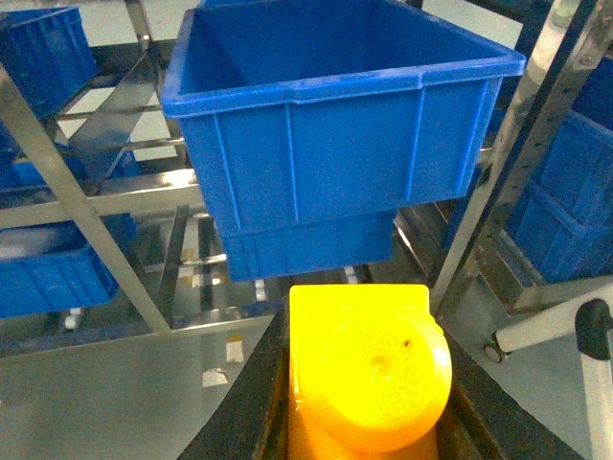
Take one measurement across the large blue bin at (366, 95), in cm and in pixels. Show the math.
Physical size ≈ 33.3 cm
Edge pixels: (180, 127), (522, 70)
Apparent size = √((522 - 180)² + (127 - 70)²) = 347 px
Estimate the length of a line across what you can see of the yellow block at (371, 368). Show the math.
Physical size ≈ 2.9 cm
Edge pixels: (290, 368), (451, 368)
Apparent size = 451 - 290 = 161 px
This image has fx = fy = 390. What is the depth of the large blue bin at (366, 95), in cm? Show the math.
Depth = focal length · physical size / apparent size = 390 · 33.3 / 347 = 37.4 cm
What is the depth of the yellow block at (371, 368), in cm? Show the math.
Depth = focal length · physical size / apparent size = 390 · 2.9 / 161 = 7.0 cm
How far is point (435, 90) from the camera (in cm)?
37.7
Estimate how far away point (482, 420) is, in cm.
6.2
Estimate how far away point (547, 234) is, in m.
0.81
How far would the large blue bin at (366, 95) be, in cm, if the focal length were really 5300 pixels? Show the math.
Depth = focal length · physical size / apparent size = 5300 · 33.3 / 347 = 508.6 cm
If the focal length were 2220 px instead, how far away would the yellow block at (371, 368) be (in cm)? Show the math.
Depth = focal length · physical size / apparent size = 2220 · 2.9 / 161 = 40.0 cm
